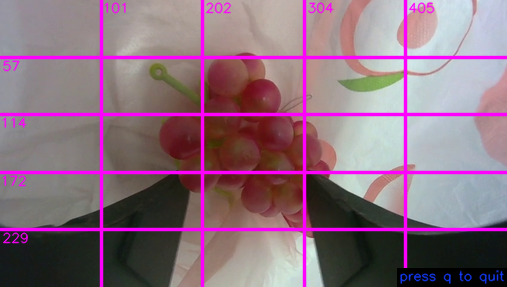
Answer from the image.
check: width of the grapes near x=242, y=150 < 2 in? Yes.
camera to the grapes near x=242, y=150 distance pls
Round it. 5 in.
